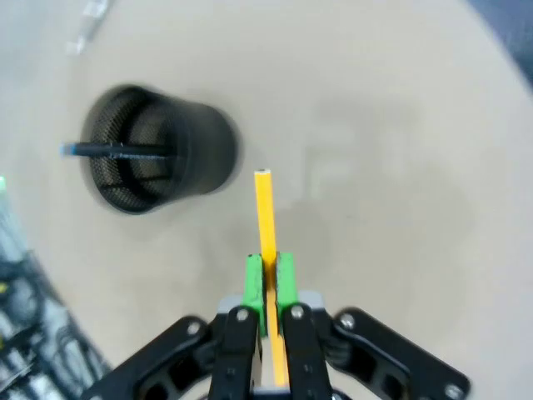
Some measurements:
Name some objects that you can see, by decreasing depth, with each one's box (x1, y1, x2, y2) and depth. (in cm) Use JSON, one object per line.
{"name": "black pen", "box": [61, 142, 176, 159], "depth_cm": 17.6}
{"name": "black mesh pen holder", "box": [84, 86, 237, 214], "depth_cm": 16.2}

